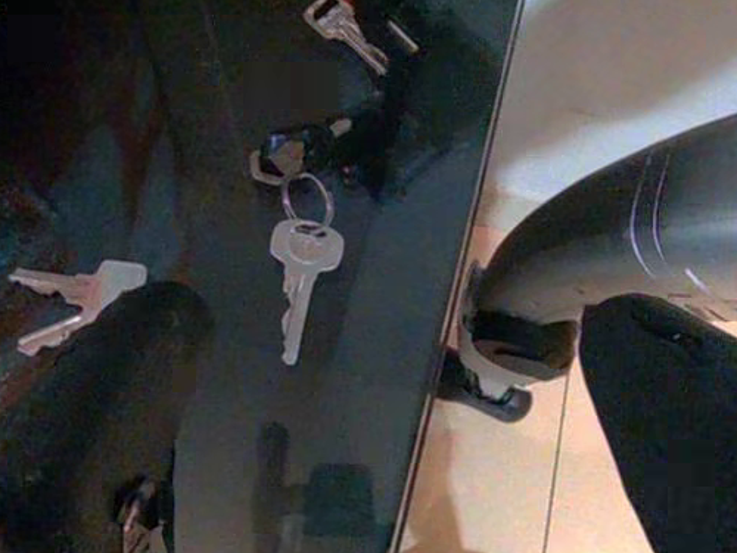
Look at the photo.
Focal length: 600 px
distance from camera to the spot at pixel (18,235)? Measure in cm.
About 22 cm
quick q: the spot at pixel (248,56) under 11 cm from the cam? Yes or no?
No
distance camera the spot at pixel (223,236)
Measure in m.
About 0.23 m
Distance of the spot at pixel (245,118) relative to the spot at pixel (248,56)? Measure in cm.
About 3 cm
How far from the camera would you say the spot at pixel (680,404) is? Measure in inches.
About 3 in
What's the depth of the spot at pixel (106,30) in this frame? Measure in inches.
About 10 in
